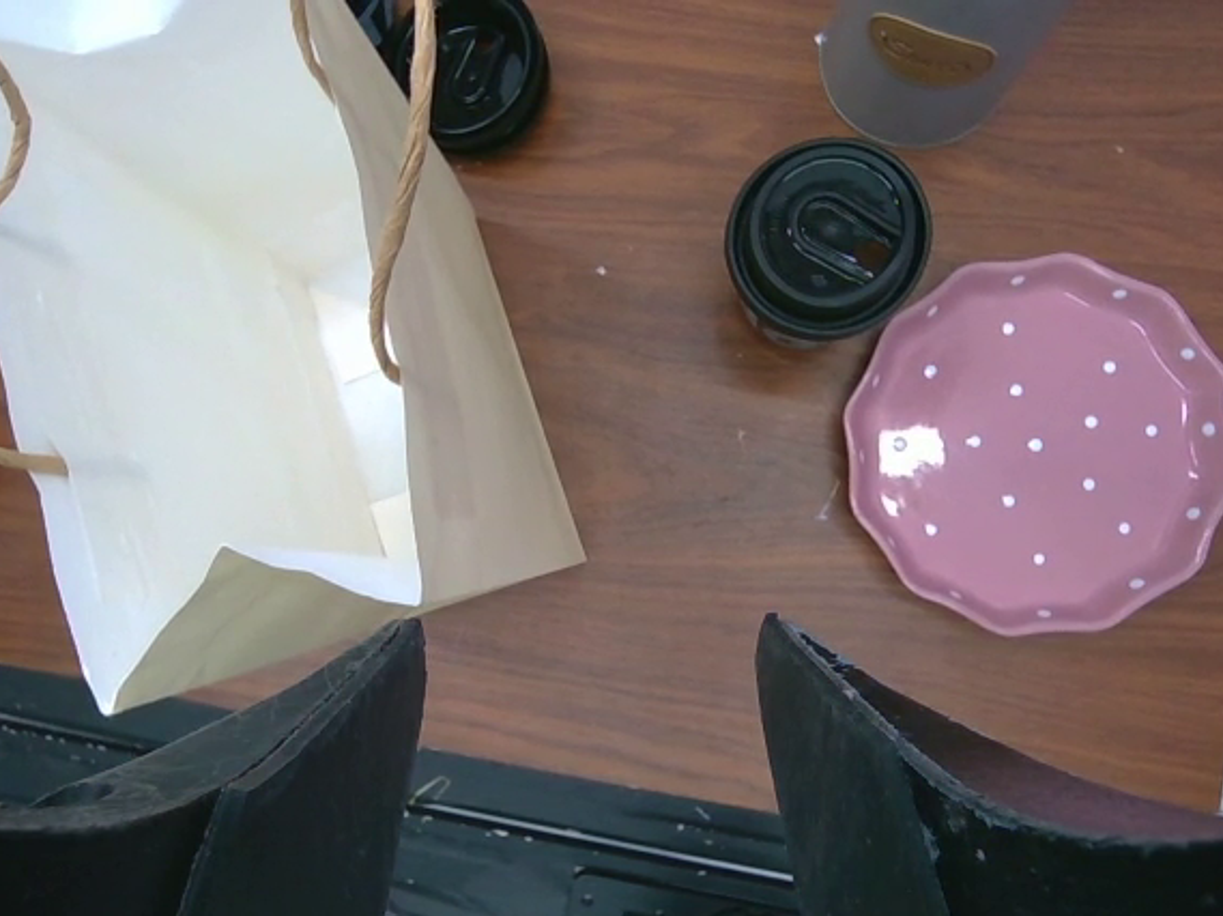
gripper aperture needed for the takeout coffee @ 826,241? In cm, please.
roughly 8.7 cm
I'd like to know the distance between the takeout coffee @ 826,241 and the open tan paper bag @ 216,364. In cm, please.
Estimated: 26.4 cm.
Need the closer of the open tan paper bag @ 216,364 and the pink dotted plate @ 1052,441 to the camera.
The closer one is the open tan paper bag.
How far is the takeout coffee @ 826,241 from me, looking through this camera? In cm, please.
Around 36.7 cm.
